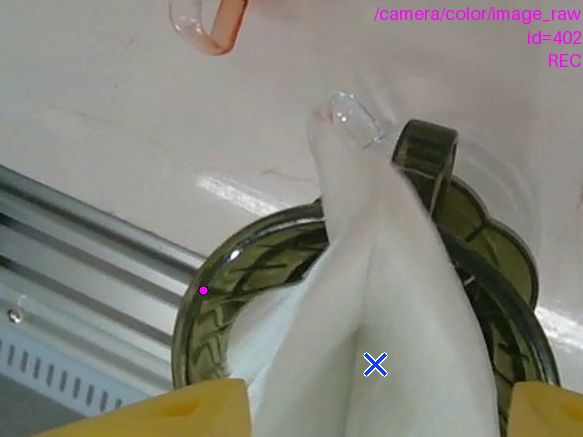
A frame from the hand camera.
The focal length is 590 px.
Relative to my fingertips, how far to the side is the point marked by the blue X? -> Left 0.1 centimeters
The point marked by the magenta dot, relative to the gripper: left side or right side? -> Left
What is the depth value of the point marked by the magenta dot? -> 15.7 centimeters
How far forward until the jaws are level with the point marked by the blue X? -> 3.1 centimeters
